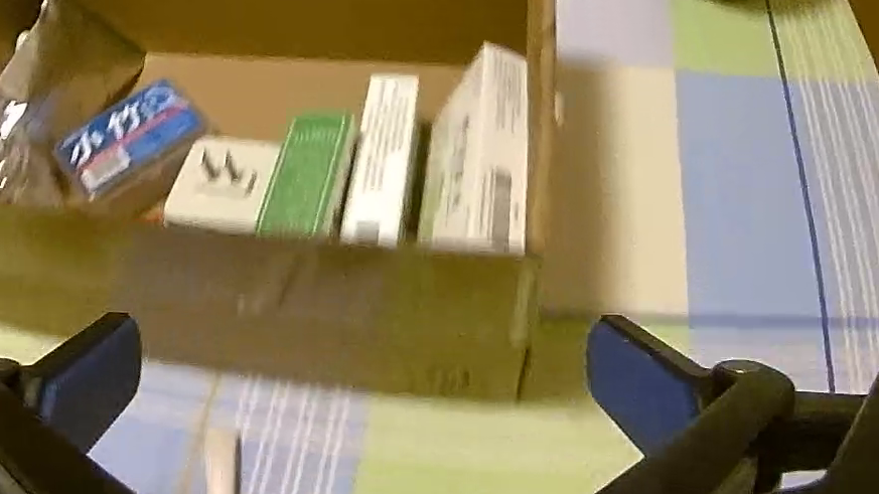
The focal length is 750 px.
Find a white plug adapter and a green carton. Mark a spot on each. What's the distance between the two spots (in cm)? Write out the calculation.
White plug adapter: pixel (221, 186), depth ≈ 37.6 cm
Green carton: pixel (306, 173), depth ≈ 34.2 cm
Offset in the image plane ≈ 4.7 cm
Depth offset = 37.6 - 34.2 = 3.4 cm
Distance = √(offset in the image plane² + depth offset²) = √(4.7² + 3.4²) = 5.8 cm
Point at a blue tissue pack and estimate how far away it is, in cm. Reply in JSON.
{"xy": [130, 137], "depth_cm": 40.4}
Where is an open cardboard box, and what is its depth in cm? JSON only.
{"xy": [265, 292], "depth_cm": 26.5}
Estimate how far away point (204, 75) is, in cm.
47.3
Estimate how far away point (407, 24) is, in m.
0.434
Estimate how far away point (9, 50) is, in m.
0.444
